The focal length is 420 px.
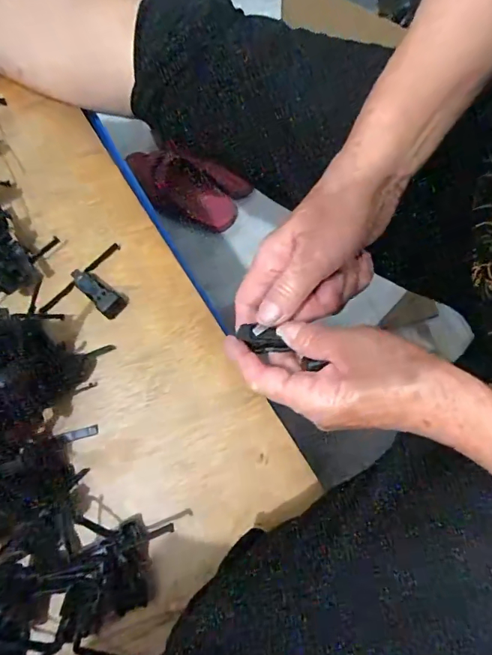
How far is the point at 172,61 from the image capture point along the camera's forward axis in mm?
376

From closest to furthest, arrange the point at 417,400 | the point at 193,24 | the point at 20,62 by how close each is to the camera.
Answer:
the point at 417,400 → the point at 193,24 → the point at 20,62

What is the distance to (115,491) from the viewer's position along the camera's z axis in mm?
314

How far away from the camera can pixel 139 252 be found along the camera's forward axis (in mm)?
371

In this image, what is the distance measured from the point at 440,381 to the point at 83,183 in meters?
0.345

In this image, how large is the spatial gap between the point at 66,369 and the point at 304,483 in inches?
8.10

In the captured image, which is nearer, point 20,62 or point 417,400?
point 417,400

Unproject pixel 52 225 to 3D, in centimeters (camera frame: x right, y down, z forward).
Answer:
(-17.3, -9.2, 37.8)

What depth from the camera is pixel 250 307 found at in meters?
0.290

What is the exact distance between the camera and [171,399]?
0.333 m

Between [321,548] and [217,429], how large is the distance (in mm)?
113

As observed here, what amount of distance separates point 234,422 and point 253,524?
74 millimetres

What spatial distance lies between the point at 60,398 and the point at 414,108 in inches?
12.46

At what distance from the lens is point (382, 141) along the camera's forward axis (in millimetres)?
247

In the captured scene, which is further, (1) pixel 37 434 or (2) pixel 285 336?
(1) pixel 37 434

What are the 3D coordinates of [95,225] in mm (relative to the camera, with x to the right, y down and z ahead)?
(-135, -92, 380)

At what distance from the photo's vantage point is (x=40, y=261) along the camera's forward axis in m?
0.365

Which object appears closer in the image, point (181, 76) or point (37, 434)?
point (37, 434)

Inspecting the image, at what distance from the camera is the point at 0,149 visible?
1.309 feet

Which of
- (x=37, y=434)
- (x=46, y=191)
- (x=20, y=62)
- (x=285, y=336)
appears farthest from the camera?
(x=20, y=62)

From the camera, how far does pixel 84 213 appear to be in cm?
38.3

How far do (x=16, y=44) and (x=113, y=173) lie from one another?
0.572ft

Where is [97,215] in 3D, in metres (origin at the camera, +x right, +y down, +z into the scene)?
(-0.134, -0.101, 0.383)
